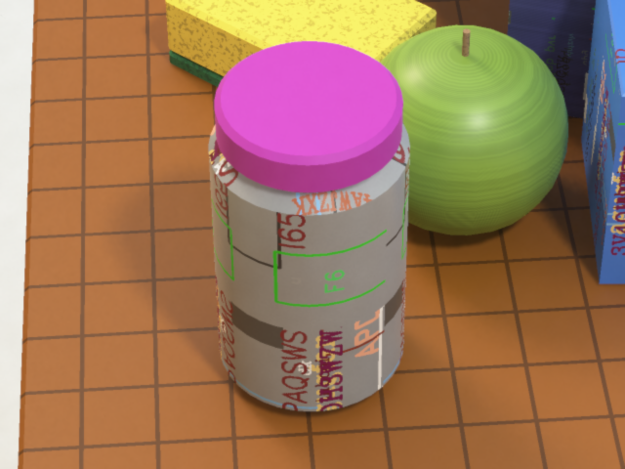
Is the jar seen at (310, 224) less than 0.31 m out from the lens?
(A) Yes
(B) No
(B) No
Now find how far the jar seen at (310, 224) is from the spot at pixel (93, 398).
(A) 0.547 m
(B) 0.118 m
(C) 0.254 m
(B) 0.118 m
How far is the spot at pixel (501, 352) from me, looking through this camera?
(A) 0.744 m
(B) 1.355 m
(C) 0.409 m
(A) 0.744 m
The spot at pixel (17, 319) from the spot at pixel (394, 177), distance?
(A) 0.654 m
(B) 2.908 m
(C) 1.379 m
(C) 1.379 m
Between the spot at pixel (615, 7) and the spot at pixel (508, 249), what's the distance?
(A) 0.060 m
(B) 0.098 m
(B) 0.098 m
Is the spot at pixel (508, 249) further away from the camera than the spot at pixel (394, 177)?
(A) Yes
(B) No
(A) Yes
